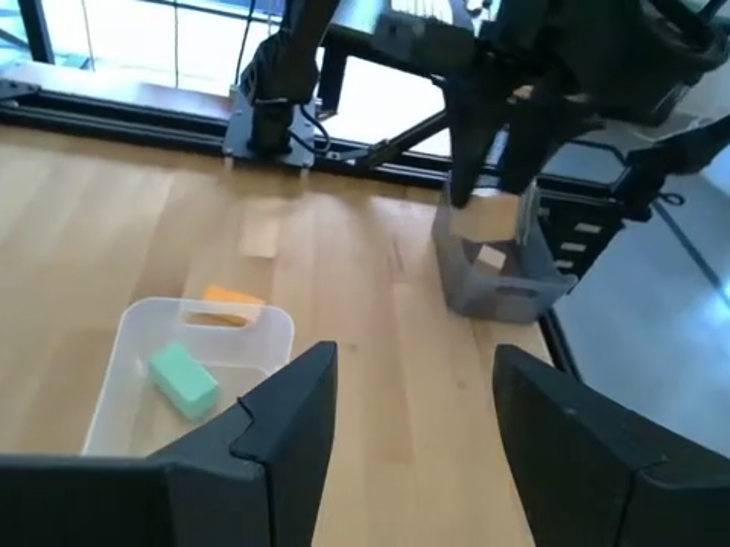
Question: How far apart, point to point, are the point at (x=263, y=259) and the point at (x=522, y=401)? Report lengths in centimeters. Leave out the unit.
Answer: 53.2

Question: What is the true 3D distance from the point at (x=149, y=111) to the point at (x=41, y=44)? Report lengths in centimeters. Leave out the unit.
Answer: 106.4

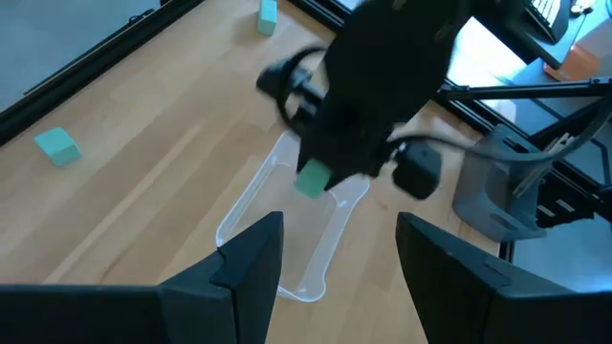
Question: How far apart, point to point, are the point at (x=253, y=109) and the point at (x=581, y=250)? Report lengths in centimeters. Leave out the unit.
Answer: 230.5

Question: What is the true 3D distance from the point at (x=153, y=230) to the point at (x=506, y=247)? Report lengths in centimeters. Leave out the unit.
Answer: 60.4

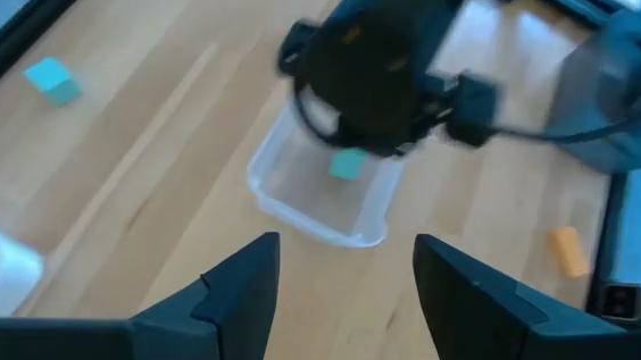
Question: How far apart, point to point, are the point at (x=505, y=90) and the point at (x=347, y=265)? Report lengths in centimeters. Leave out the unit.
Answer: 35.4

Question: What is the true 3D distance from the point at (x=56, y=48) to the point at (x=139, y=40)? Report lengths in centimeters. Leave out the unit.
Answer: 8.4

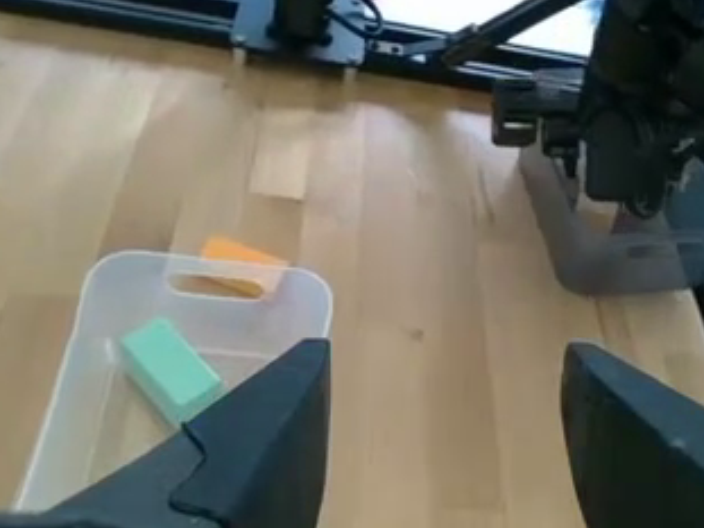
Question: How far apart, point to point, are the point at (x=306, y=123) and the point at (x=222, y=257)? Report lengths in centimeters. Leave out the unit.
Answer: 18.8

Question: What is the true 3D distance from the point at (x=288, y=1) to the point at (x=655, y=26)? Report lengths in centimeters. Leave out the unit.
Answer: 35.2

